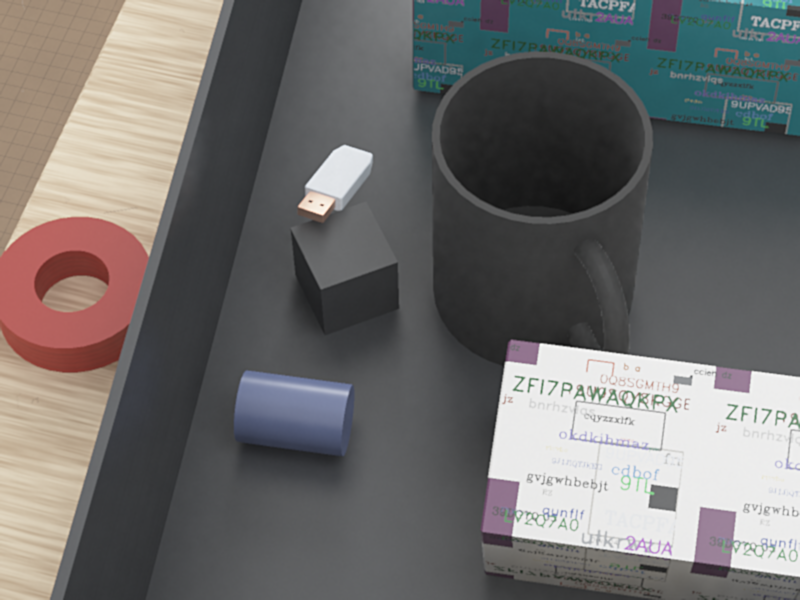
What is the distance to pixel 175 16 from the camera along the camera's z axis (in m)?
1.01

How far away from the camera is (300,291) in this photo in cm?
91.3

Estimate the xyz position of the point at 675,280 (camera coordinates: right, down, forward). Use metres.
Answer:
(0.118, -0.008, 0.913)

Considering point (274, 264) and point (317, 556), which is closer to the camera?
point (317, 556)

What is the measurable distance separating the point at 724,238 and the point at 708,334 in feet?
0.17

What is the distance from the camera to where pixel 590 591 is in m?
0.83

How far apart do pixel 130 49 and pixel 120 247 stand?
130 millimetres

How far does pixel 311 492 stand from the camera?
2.812 feet

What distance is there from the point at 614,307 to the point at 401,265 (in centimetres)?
14.0

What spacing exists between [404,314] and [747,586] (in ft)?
0.66

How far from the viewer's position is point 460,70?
955 mm

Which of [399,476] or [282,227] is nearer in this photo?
[399,476]

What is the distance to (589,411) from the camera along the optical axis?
30.80 inches

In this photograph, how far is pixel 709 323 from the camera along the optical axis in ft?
2.95

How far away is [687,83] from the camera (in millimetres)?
938

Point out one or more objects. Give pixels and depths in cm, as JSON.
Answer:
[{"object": "mug", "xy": [538, 166], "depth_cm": 90.9}, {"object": "cylinder", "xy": [294, 413], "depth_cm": 84.7}]

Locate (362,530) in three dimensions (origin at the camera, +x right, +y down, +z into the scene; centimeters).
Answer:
(-1.5, 9.2, 84.7)

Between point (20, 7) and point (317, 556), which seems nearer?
point (317, 556)
